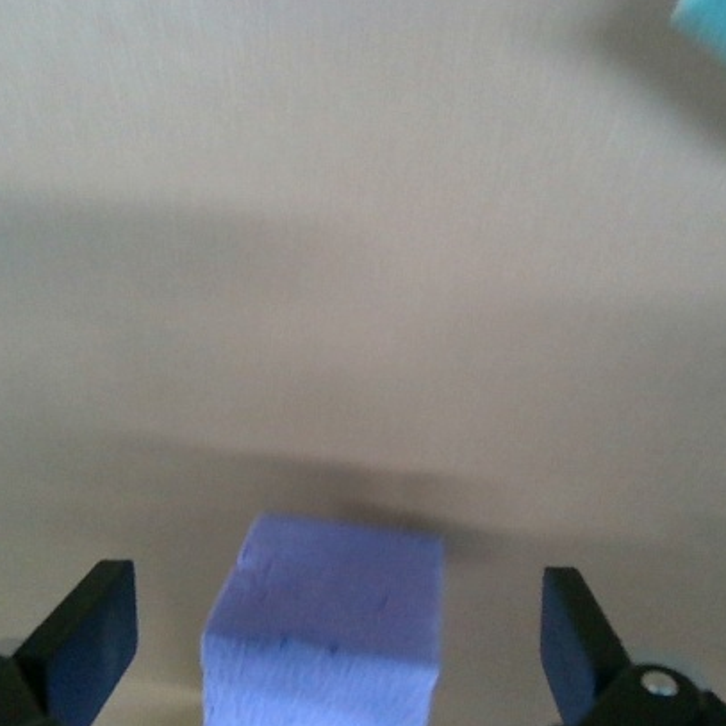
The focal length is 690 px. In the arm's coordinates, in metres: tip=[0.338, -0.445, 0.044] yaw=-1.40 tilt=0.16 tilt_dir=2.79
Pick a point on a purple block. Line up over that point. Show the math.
Purple block: pixel (325, 628)
Spot straight below the gripper: (359, 520)
Error right in the picture ≈ -0.004 m
Error up in the picture ≈ -0.006 m
Picture right, in the arm's axes = (cos(yaw), sin(yaw)) = (cos(-1.40), sin(-1.40)) = (0.170, -0.985)
Picture up, in the arm's axes = (-sin(yaw), cos(yaw)) = (0.985, 0.170)
Move = error right × picture right + error up × picture up = -0.004 × (0.170, -0.985) + (-0.006) × (0.985, 0.170) = (-0.007, 0.003) m
Goal = tip + move = (0.338, -0.445) + (-0.007, 0.003) = (0.331, -0.442) m
Length of the move = √((-0.007)² + 0.003²) = 0.008 m
Lined up to begin with (within 0.02 m)? 0.008 < 0.02, so yes
